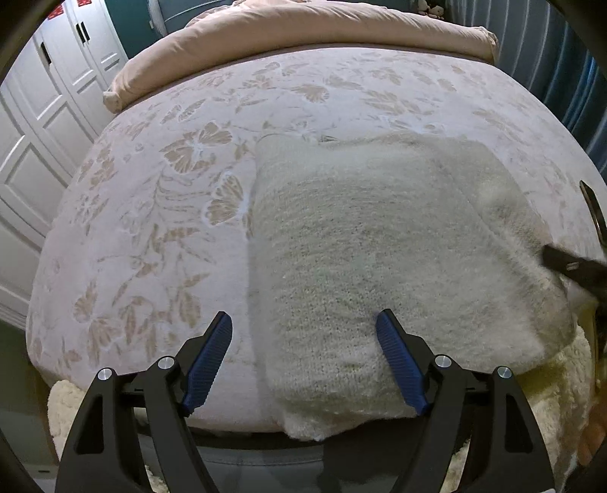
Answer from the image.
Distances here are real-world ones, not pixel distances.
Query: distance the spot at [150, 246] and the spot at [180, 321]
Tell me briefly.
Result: Estimated: 0.109 m.
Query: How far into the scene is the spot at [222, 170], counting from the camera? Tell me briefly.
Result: Looks like 0.281 m.
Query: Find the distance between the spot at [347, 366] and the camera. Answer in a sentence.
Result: The spot at [347, 366] sits about 0.105 m away.
